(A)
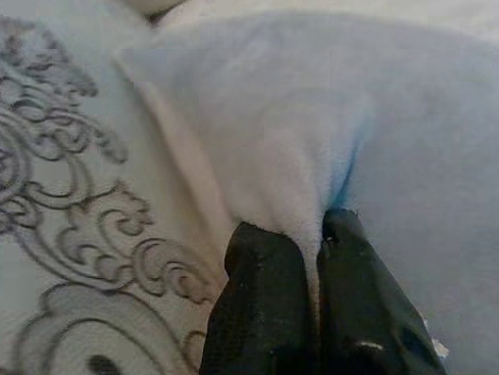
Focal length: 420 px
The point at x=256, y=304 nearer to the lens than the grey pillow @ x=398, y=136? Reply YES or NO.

YES

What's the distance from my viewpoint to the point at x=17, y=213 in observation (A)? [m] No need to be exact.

0.13

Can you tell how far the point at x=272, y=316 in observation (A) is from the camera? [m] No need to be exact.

0.06

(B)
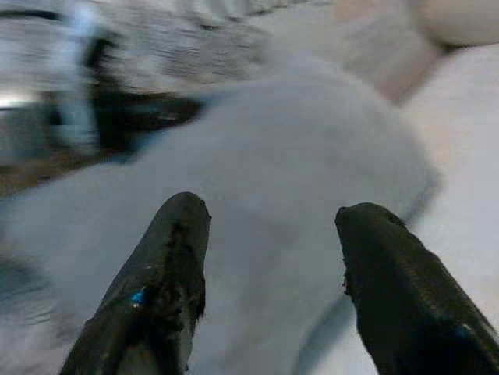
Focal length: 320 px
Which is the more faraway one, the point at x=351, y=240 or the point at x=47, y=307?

point at x=47, y=307

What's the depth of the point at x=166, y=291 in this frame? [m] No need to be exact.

0.06

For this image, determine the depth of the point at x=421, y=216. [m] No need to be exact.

0.35

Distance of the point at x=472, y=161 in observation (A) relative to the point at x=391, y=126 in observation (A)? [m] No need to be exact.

0.03

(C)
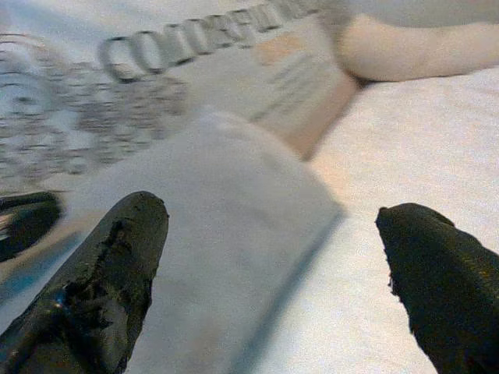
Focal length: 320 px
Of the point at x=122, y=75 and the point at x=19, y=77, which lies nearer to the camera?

point at x=19, y=77

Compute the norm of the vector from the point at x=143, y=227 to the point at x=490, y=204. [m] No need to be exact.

0.47

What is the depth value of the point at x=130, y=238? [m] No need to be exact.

0.08

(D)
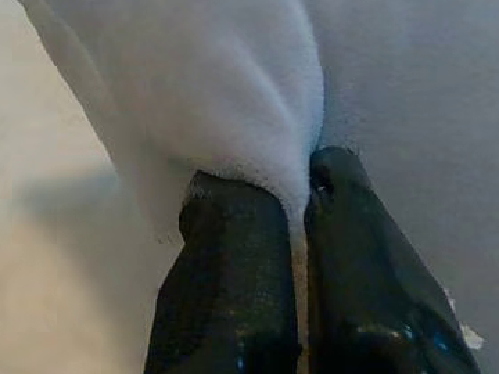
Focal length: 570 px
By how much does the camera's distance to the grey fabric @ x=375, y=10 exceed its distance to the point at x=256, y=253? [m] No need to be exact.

0.04

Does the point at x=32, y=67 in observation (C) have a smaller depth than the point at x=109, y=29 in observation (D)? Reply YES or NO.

NO

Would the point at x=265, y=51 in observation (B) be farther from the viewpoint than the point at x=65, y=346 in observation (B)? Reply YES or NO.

YES

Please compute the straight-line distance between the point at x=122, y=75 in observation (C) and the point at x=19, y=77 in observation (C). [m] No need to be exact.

0.11

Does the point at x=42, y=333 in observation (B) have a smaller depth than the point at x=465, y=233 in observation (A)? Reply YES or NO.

NO

